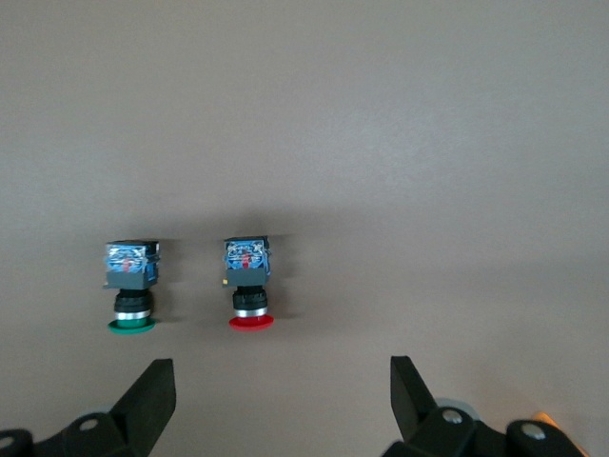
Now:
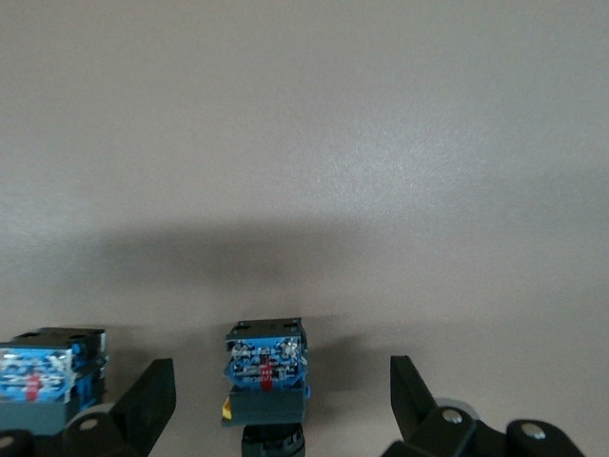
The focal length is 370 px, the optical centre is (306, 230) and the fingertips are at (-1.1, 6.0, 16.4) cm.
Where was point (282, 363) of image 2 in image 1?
[253, 254]
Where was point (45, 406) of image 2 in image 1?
[132, 274]
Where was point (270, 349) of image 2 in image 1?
[247, 247]
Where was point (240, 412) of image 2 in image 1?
[231, 280]
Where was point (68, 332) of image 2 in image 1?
[141, 241]
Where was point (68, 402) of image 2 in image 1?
[143, 273]
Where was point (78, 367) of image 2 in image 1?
[147, 257]
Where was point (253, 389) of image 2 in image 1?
[238, 268]
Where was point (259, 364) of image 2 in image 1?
[241, 254]
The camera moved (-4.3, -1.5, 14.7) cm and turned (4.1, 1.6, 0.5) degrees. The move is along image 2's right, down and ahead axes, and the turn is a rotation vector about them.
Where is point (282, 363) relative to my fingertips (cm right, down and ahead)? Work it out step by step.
In image 1: (253, 254)
Lens distortion: small
Without the rotation = (253, 254) rotated by (-4.1, -1.6, -0.5) degrees = (242, 281)
Disparity in y = 281 - 363 = -82 px
Pixels from centre = 281 - 230 = 51 px
Depth = (focal length × move down - pixels from centre × move ahead) / disparity = (370 × (-1.5) - 51 × 14.7) / (-82) = (-555 - 749.7) / (-82) = -1304.7 / (-82) = 15.9 cm
Right of the camera = (x - centre x) × depth / focal length = (282 - 306) × 15.9 / 370 = -1.0 cm
Down from the camera = (y - centre y) × depth / focal length = (363 - 230) × 15.9 / 370 = 5.7 cm
Offset = (right, down, depth) - fingertips = (-1.0, 5.7, 15.9) - (-1.1, 6.0, 16.4) = (0.1, -0.3, -0.5) cm
Between the fingers? yes
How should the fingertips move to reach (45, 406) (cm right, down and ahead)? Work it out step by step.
In image 1: (132, 274)
Lens distortion: small
Without the rotation = (132, 274) rotated by (-4.1, -1.6, -0.5) degrees = (118, 304)
Disparity in y = 304 - 406 = -102 px
Pixels from centre = 304 - 230 = 74 px
Depth = (focal length × move down - pixels from centre × move ahead) / disparity = (370 × (-1.5) - 74 × 14.7) / (-102) = (-555 - 1087.8) / (-102) = -1642.8 / (-102) = 16.1 cm
Right of the camera ≈ -11.5 cm
Down from the camera ≈ 7.8 cm
Offset = (right, down, depth) - fingertips = (-11.5, 7.8, 16.1) - (-1.1, 6.0, 16.4) = (-10.4, 1.8, -0.3) cm
Between the fingers? no
